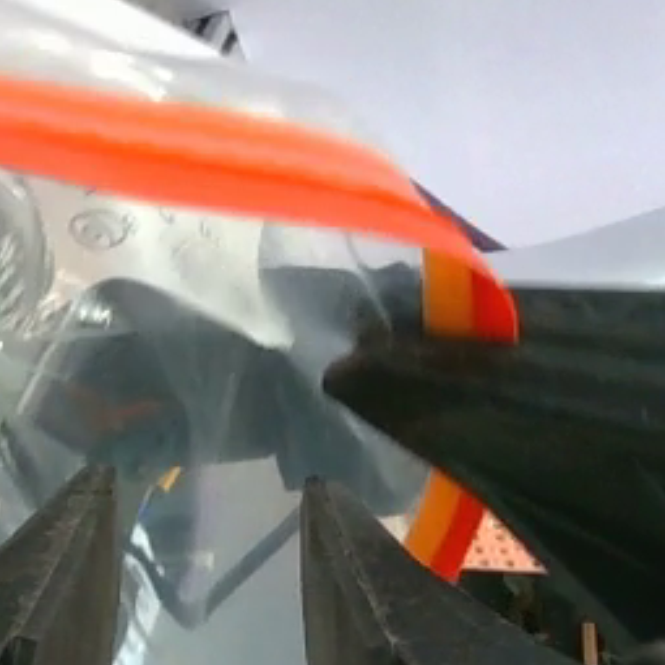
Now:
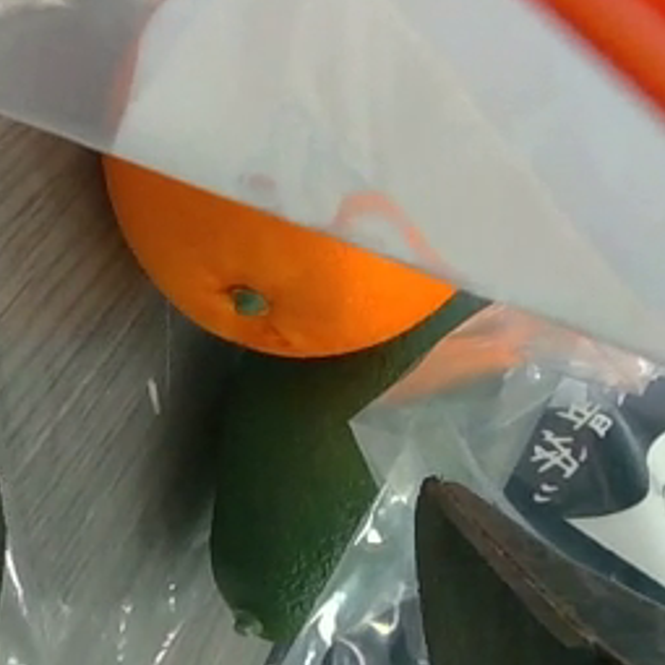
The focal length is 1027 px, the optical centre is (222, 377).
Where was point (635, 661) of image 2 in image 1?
on the gripper
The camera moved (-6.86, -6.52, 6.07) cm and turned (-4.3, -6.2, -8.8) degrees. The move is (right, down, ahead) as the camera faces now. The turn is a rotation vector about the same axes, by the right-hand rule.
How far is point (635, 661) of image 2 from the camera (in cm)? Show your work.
Match in image 1: it moves with the camera, so can't triangulate
Depth by eye ≈ 8.1 cm
